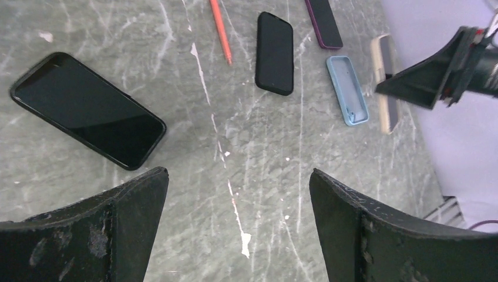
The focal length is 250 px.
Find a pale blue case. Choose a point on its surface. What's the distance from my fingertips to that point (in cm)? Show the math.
Where the fingertips would meet: pixel (237, 172), depth ≈ 14.9 cm
Pale blue case: pixel (339, 66), depth ≈ 55.2 cm
Forward = object depth - fingertip depth = 55.2 - 14.9 = 40.3 cm
Right of the fingertips ≈ 20.6 cm
Down from the fingertips ≈ -18.5 cm
Total distance = sqrt(forward^2 + right^2 + down^2) = sqrt(40.3^2 + 20.6^2 + (-18.5)^2) = 48.9 cm
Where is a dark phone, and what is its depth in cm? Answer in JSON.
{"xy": [327, 32], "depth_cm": 54.8}
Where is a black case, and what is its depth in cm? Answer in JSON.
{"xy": [52, 55], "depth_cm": 28.1}
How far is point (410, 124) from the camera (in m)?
0.663
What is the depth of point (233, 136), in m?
0.388
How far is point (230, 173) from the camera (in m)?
0.374
